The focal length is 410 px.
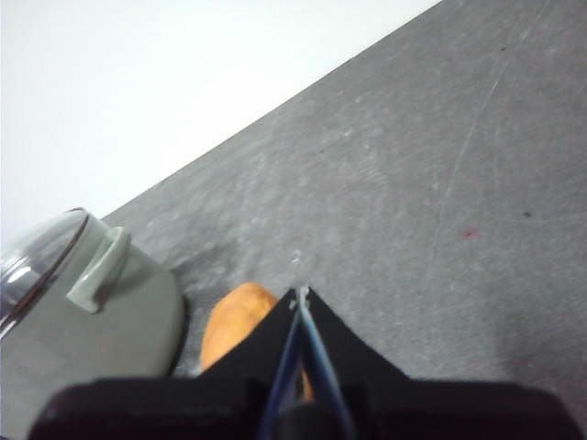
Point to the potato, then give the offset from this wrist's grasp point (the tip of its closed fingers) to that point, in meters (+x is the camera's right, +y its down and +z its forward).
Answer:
[234, 324], offset (-0.043, 0.043, 0.135)

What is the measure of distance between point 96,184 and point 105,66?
29.1 cm

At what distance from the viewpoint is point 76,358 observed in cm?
29.8

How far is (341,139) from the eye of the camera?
51.0 cm

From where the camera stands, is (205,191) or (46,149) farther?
(46,149)

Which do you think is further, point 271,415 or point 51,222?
point 51,222

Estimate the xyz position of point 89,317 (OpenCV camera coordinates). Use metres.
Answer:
(-0.157, 0.074, 0.309)

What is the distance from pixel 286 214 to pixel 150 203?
468 mm

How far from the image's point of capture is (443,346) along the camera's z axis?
0.772 ft

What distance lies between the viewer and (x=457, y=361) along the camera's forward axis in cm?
22.4

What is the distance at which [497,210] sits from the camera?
281 millimetres

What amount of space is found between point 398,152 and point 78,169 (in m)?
0.795

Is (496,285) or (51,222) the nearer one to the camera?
(496,285)

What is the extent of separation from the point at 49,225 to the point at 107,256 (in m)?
0.175

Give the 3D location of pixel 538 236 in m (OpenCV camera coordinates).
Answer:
(0.142, 0.010, 0.248)

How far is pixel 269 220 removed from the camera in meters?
0.472

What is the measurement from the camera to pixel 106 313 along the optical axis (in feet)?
1.044

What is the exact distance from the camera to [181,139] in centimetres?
86.4
